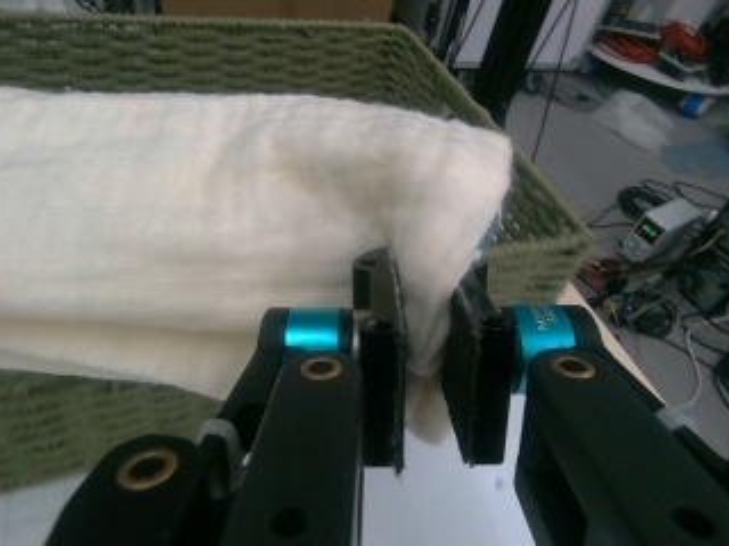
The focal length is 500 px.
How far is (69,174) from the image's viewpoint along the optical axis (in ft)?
0.422

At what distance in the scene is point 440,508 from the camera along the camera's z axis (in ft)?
0.870

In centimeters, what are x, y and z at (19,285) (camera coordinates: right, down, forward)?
(-9.8, 0.4, 13.9)

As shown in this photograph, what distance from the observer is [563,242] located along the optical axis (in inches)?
9.67

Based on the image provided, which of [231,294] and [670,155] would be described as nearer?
[231,294]

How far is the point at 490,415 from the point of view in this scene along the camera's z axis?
0.079 meters

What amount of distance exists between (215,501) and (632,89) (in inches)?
111.23

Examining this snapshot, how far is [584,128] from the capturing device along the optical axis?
6.826ft

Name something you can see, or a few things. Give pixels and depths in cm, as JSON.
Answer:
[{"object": "basket", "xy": [167, 58], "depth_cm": 35.7}, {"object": "cloth", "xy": [167, 251], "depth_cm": 11.6}]

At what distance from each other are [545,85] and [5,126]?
8.051 ft

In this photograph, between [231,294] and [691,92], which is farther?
[691,92]

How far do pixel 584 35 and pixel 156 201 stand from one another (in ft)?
8.424

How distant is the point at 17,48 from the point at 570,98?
91.23 inches

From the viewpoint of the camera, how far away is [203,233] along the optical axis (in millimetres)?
117

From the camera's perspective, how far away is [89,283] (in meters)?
0.141

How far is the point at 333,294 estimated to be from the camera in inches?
4.84

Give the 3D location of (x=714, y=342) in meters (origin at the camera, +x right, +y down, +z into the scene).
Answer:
(0.950, 0.189, 1.336)

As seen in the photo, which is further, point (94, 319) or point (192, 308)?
point (94, 319)
